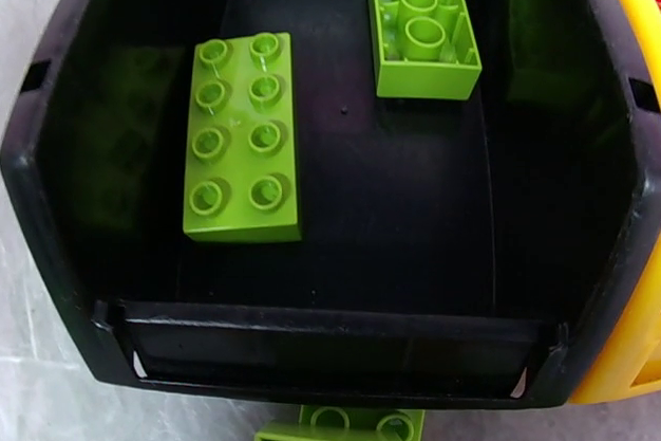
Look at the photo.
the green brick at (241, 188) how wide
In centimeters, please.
3.0cm
